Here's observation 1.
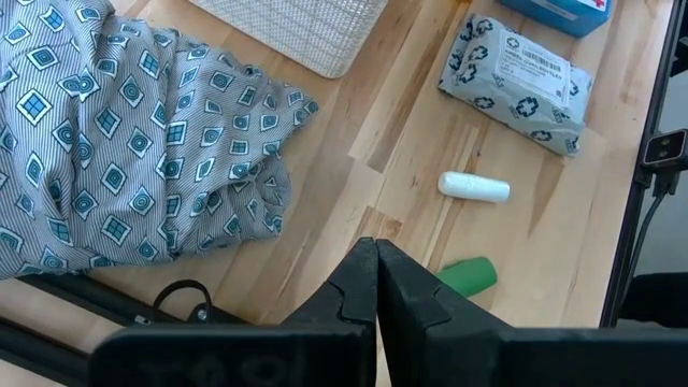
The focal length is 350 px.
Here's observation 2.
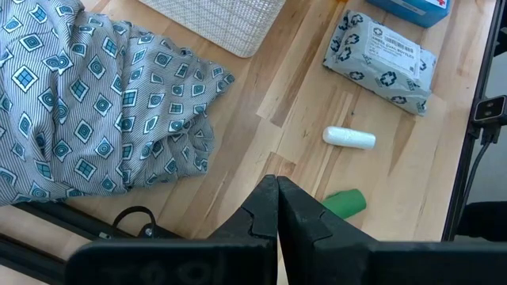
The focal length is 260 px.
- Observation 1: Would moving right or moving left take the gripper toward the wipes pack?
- Right.
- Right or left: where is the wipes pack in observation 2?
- Right.
